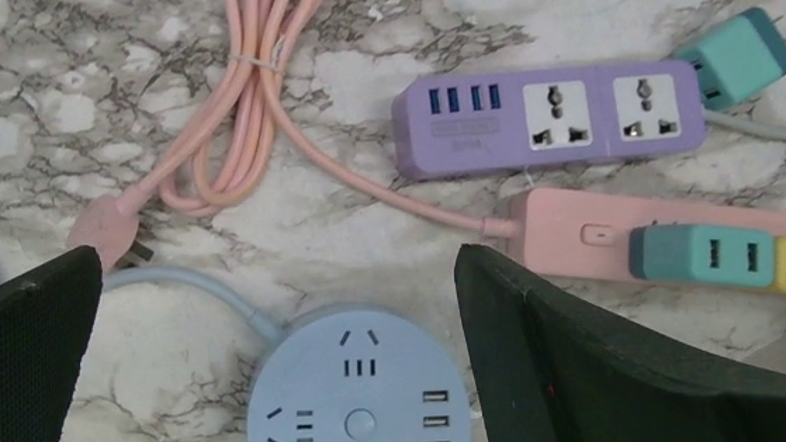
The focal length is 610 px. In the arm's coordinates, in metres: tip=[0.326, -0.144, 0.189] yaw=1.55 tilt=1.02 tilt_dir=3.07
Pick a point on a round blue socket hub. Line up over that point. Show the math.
Round blue socket hub: at (360, 414)
Spot straight below the gripper: (261, 264)
Error right in the picture ≈ 0.046 m
Error up in the picture ≈ -0.071 m
Picture right, in the arm's axes = (cos(yaw), sin(yaw)) = (cos(1.55), sin(1.55)) = (0.021, 1.000)
Picture up, in the arm's axes = (-sin(yaw), cos(yaw)) = (-1.000, 0.021)
Move = error right * picture right + error up * picture up = 0.046 * (0.021, 1.000) + (-0.071) * (-1.000, 0.021) = (0.072, 0.045) m
New position = tip + move = (0.326, -0.144) + (0.072, 0.045) = (0.398, -0.099) m
Length of the move = sqrt(0.072^2 + 0.045^2) = 0.085 m
Lined up before the move (within 0.02 m)? 0.085 >= 0.02, so no
